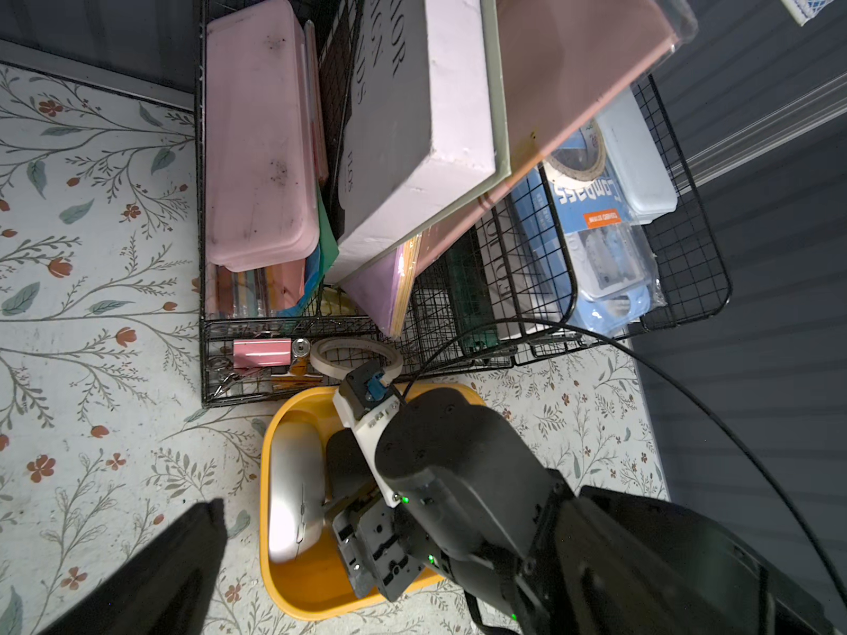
### Do I correct left or right to get aligned with the grey mouse? Tell me briefly.
Looks like left.

### How far ahead of the fingertips, along the gripper's axis, is the grey mouse? Tell me briefly.
14.9 cm or so.

